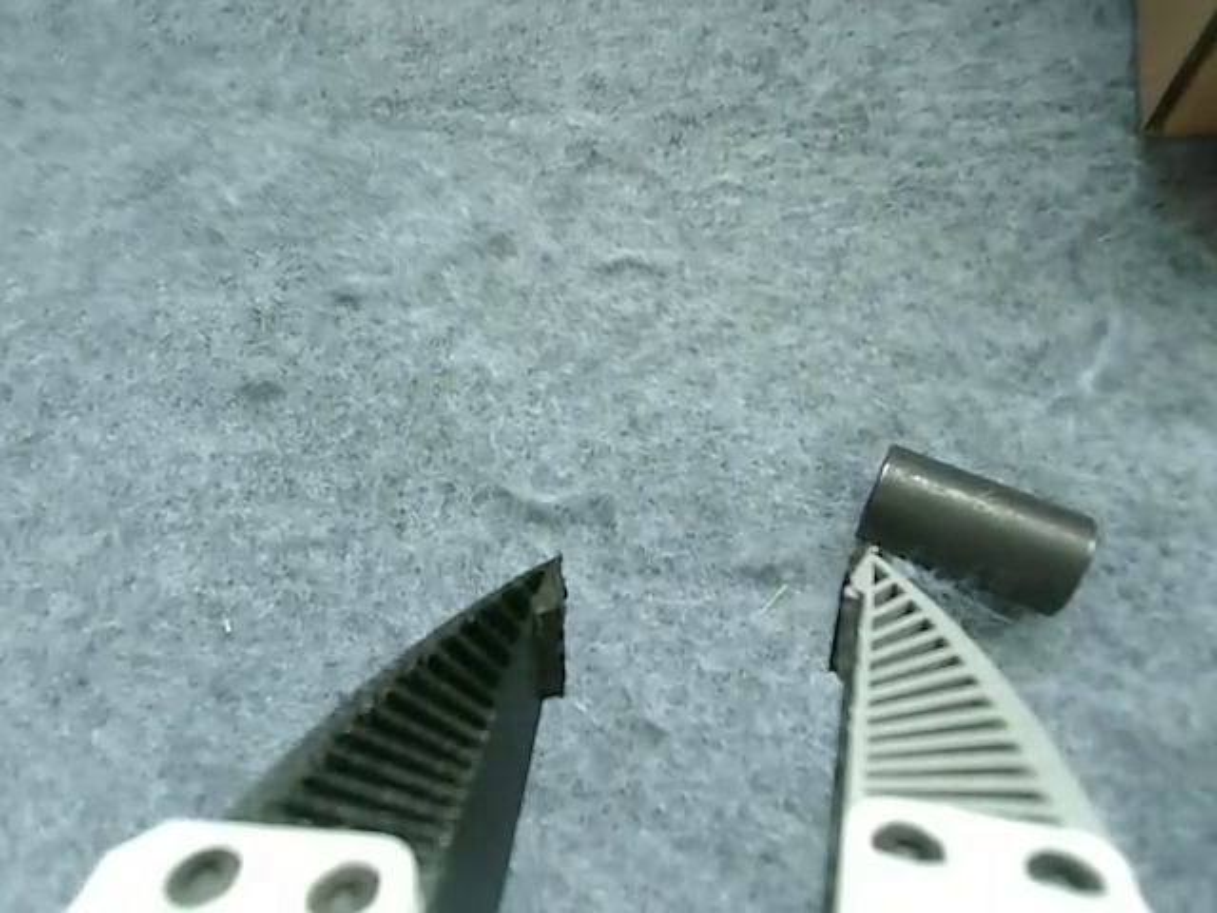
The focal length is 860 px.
What's the grasp width for the lone dark sleeve at pixel (x=974, y=531)?
1.7cm
So how far away from us is the lone dark sleeve at pixel (x=974, y=531) in this picture?
14.0cm
